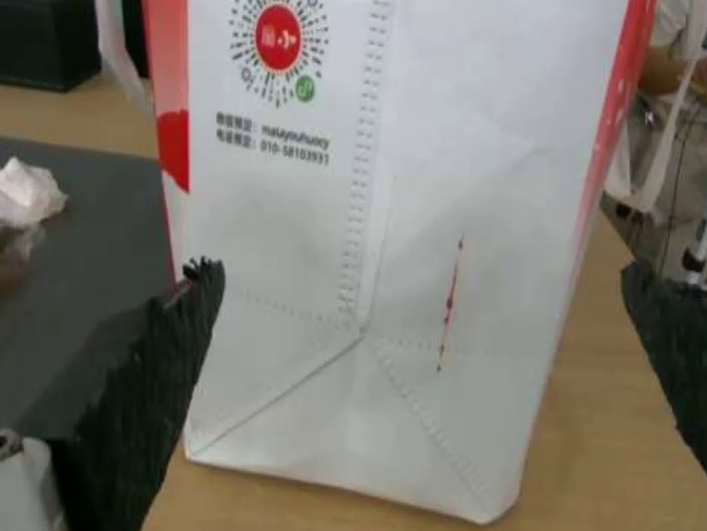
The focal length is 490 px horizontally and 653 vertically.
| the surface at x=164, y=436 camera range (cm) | 10.1 |
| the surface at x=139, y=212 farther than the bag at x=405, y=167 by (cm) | 32.4 |
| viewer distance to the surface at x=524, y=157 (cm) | 21.6 |
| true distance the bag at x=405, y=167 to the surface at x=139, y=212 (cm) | 41.3 |
